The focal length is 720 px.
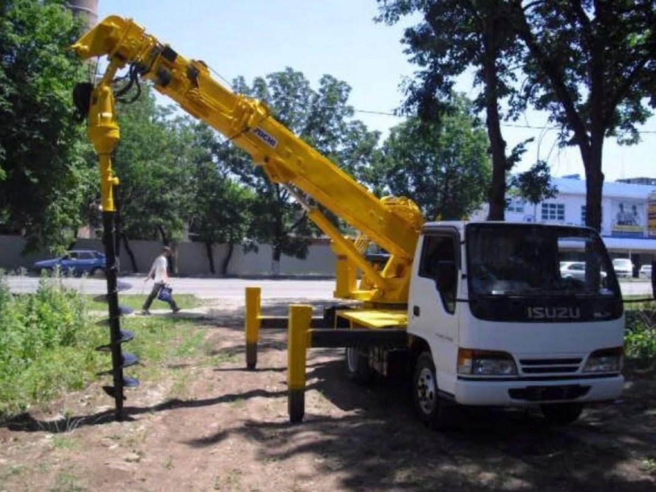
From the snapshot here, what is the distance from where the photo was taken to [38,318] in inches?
445

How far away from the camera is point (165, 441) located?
7160 mm

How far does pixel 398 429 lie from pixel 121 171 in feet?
121

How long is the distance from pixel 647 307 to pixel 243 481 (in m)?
13.9

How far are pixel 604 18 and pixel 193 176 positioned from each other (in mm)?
34458

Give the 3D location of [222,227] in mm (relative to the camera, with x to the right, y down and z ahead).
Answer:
(-6867, -1226, 47125)

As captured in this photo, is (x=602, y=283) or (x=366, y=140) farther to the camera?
(x=366, y=140)

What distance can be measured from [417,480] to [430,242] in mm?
2939

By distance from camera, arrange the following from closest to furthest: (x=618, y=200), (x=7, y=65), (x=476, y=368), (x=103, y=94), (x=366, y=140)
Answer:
(x=476, y=368) → (x=103, y=94) → (x=7, y=65) → (x=366, y=140) → (x=618, y=200)

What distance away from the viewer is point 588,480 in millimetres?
6152

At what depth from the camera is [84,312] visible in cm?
1226

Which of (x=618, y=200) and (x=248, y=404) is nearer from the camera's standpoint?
(x=248, y=404)

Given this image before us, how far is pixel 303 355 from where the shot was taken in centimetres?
813

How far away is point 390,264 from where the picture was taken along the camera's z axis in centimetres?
1068

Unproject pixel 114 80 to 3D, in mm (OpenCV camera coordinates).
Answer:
(-2585, -2000, 8742)

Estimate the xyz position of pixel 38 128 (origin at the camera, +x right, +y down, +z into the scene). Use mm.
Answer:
(-7174, -2917, 17875)

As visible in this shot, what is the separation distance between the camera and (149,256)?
48.9 metres

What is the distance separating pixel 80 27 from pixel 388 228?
14.0 meters

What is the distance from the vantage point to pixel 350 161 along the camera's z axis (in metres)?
44.5

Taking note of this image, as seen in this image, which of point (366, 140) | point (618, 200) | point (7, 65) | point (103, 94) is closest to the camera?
point (103, 94)

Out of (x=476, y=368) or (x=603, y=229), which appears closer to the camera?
(x=476, y=368)

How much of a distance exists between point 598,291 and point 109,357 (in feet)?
22.6

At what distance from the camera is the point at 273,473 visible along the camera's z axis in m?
6.32
